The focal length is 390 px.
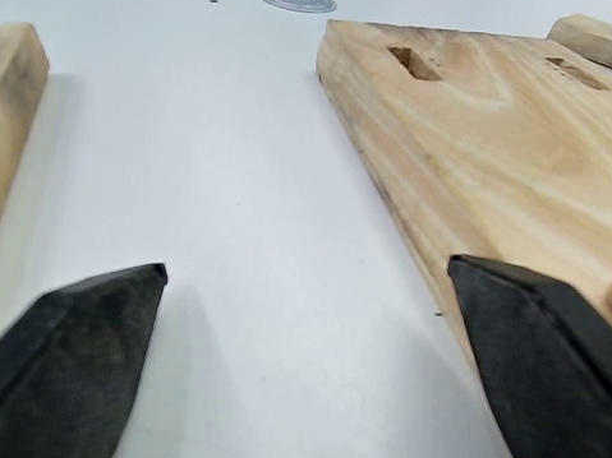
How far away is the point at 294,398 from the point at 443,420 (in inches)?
1.52

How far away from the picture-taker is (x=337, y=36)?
0.697 feet

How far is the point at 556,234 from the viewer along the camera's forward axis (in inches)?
4.33

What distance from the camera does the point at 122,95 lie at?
198 millimetres

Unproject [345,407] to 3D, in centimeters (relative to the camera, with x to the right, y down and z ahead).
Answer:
(1.0, 4.6, 9.6)

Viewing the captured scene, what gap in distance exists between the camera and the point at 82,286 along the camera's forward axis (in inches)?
2.71

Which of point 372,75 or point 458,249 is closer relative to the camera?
point 458,249

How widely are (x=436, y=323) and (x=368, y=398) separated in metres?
0.036

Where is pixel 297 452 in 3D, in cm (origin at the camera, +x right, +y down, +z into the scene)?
(-0.2, 5.2, 8.6)

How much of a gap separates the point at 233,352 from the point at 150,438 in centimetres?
2.8

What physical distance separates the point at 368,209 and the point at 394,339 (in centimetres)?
6.1

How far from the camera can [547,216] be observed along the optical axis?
0.381 ft

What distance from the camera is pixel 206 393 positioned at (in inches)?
3.65

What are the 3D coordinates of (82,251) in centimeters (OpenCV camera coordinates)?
(-7.2, 0.7, 12.1)

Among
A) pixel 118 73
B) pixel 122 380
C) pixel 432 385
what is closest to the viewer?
pixel 122 380

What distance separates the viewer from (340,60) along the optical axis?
0.210 metres

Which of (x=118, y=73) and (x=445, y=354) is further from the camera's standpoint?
(x=118, y=73)

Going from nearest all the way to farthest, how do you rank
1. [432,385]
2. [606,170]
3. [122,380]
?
[122,380]
[432,385]
[606,170]

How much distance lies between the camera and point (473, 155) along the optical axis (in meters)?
0.141

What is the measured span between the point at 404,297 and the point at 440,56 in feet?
0.482

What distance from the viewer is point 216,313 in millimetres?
110

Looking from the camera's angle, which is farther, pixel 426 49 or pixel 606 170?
pixel 426 49

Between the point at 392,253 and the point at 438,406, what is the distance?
0.184ft
